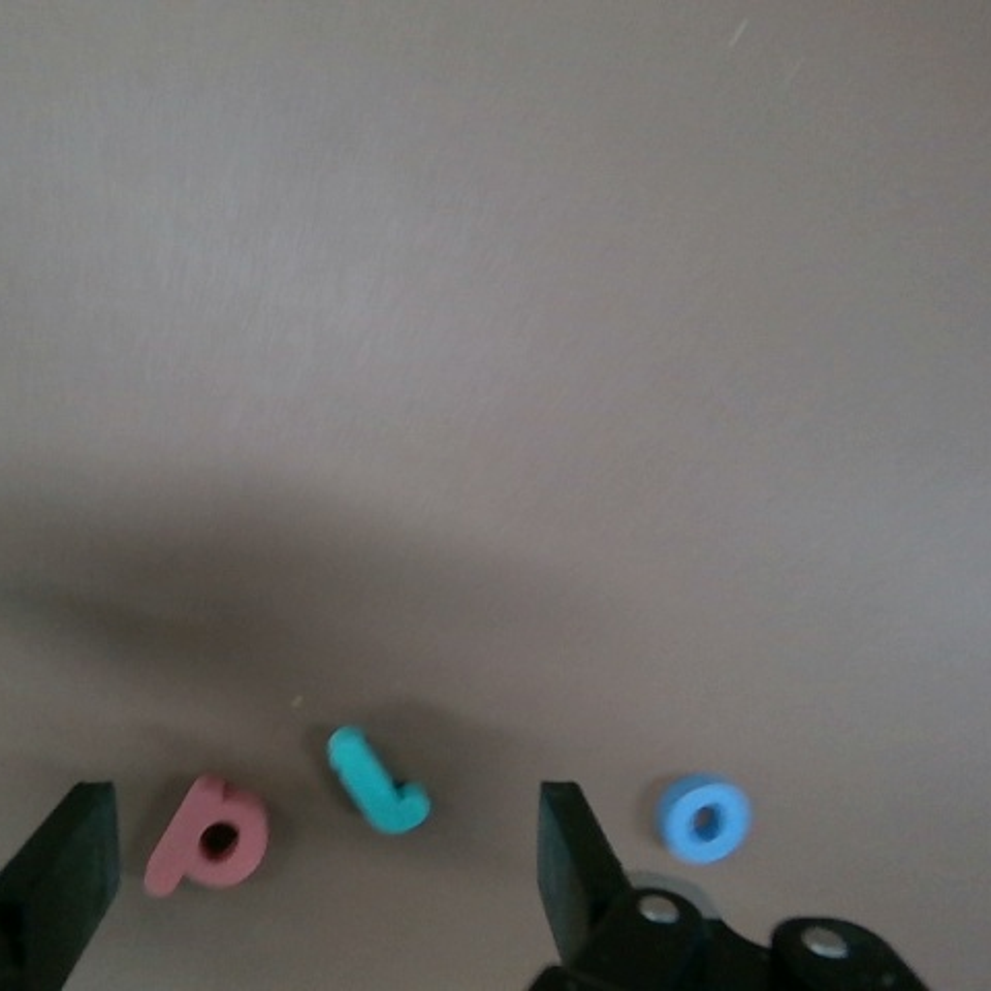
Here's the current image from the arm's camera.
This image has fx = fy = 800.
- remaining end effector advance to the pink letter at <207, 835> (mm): 50
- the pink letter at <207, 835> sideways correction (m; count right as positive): -0.04
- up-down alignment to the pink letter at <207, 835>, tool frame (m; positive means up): -0.03
